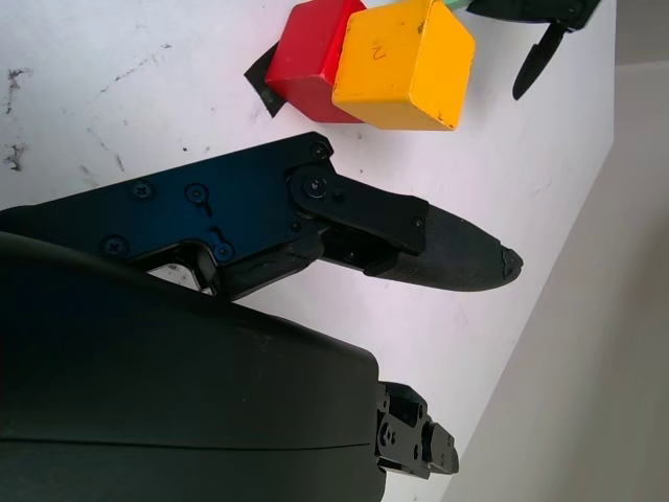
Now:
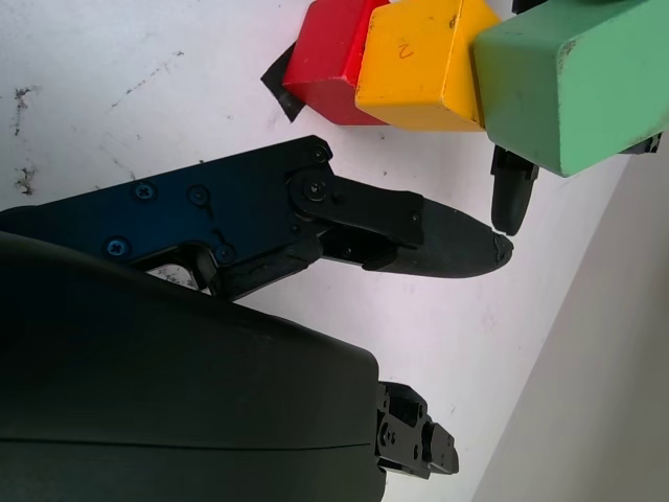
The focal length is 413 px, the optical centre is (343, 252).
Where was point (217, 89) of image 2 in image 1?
[202, 82]
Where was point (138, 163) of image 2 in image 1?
[124, 147]
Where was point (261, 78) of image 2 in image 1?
[245, 74]
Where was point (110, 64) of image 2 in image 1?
[100, 52]
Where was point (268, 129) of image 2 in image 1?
[250, 122]
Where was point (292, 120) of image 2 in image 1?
[273, 116]
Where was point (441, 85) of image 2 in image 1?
[409, 84]
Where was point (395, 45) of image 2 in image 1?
[369, 47]
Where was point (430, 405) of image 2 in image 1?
hidden
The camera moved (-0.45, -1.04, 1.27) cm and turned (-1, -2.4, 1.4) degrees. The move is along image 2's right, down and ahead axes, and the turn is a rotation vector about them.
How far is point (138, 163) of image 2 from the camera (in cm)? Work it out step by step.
In image 1: (124, 147)
Lens distortion: small
With the camera's turn undone = (124, 147) rotated by (1, 2.4, -1.4) degrees = (142, 147)
Shift in y = 147 - 163 = -16 px
Pixels from centre = 147 - 252 = -105 px
Depth = (focal length × move down - pixels from centre × move ahead) / shift = (413 × (-1.04) - (-105) × 1.27) / (-16) = (-429.52 - (-133.35)) / (-16) = -296.17 / (-16) = 18.5 cm
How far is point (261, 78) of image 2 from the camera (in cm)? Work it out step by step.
In image 1: (245, 74)
Lens distortion: small
With the camera's turn undone = (245, 74) rotated by (1, 2.4, -1.4) degrees = (258, 69)
Shift in y = 69 - 78 = -9 px, too small to triangulate
Estimated depth ≈ 21.0 cm
